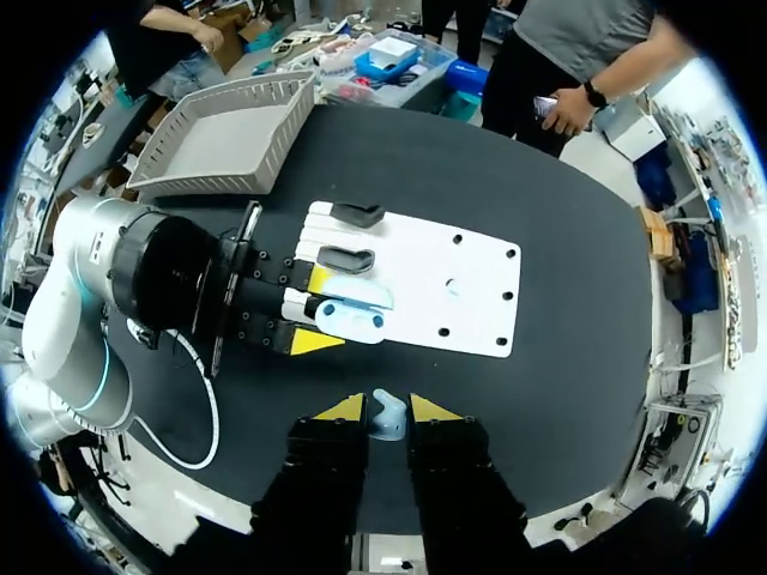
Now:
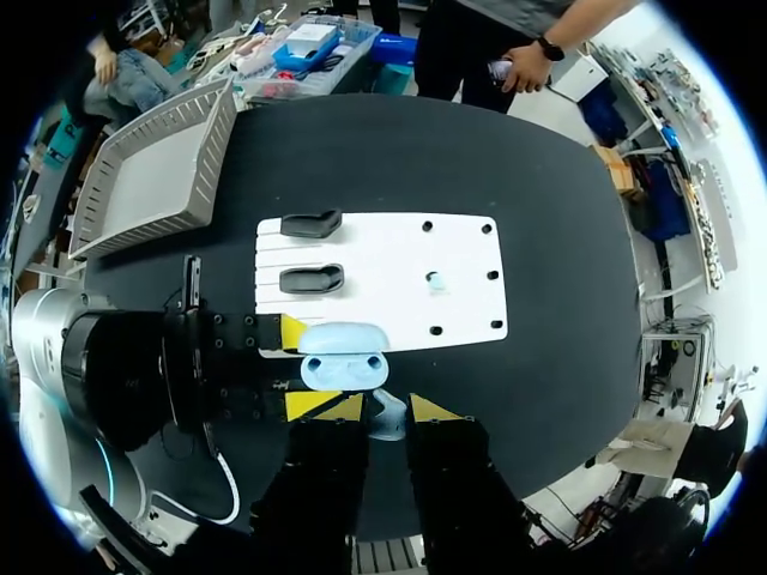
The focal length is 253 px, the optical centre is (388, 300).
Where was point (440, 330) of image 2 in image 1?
[447, 332]
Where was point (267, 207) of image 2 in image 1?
[323, 192]
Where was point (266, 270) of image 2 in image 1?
[308, 243]
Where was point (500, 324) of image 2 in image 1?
[505, 342]
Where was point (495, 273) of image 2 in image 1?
[510, 295]
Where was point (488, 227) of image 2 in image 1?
[512, 252]
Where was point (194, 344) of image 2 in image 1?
[236, 269]
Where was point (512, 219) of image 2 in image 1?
[538, 250]
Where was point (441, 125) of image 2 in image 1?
[490, 155]
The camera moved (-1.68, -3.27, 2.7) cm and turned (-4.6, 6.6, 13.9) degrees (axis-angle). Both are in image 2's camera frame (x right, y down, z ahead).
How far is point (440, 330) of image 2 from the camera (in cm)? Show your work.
Same point in image 1: (447, 332)
Lens distortion: small
With the camera's turn undone = (447, 332) rotated by (4.6, -6.6, -13.9) degrees = (420, 300)
Shift in y = 300 − 330 = -30 px
Pixels from centre = 300 − 300 = 0 px
Depth = (focal length × move down − pixels from centre × move ahead) / shift = (253 × (-3.27) − 0 × 2.7) / (-30) = (-827.31 − 0) / (-30) = -827.31 / (-30) = 27.6 cm
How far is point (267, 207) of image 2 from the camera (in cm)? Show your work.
Same point in image 1: (323, 192)
Lens distortion: too large to triangulate
Depth by eye ≈ 27.3 cm
